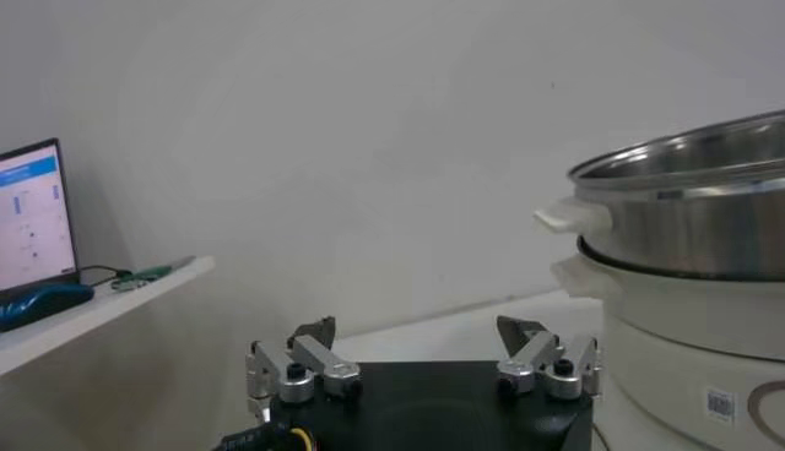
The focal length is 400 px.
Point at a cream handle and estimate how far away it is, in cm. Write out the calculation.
Pixel: (577, 216)
Edge pixels: (535, 212), (611, 219)
Size in the image = √((611 - 535)² + (219 - 212)²) = 76 px
Real size ≈ 6.6 cm
Distance = focal length × real size / size in the image = 400 × 6.6 / 76 = 34.7 cm
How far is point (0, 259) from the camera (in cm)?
66.4
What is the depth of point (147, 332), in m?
0.762
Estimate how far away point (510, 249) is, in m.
0.672
